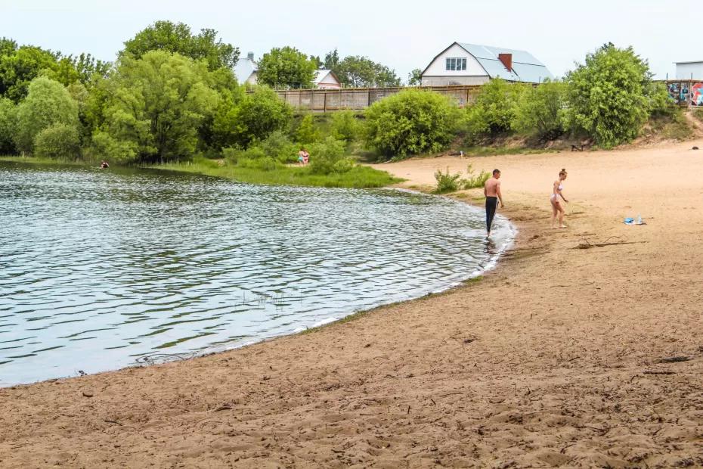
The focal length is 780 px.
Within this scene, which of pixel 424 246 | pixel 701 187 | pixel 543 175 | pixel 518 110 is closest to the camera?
pixel 424 246

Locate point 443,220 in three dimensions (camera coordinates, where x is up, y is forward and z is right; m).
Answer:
(0.51, 28.39, 3.33)

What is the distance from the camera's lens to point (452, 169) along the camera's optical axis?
2032 inches

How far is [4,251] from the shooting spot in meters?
20.3

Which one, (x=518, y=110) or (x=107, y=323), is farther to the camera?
(x=518, y=110)

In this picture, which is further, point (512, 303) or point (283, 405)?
point (512, 303)

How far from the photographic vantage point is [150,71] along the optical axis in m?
69.2

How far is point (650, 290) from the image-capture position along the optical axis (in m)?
12.8

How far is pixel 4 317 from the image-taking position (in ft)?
42.7

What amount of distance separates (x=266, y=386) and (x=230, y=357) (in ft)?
5.90

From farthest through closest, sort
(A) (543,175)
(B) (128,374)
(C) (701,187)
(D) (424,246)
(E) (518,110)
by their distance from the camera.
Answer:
(E) (518,110) > (A) (543,175) > (C) (701,187) > (D) (424,246) > (B) (128,374)

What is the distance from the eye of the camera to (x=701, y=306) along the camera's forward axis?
36.6 feet

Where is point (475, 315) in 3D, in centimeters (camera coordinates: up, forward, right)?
(-126, 1227, 194)

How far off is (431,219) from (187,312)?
16.2 meters

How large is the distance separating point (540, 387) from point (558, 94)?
51.3 meters

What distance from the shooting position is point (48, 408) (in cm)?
830

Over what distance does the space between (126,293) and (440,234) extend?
39.0ft

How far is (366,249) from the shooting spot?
21359 mm

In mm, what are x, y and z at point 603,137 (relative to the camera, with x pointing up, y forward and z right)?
(6461, 52031, 16768)

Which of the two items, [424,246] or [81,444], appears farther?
[424,246]

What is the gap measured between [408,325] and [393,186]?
33.5 meters

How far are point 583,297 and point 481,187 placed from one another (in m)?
28.0

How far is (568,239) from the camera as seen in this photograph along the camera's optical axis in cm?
2114
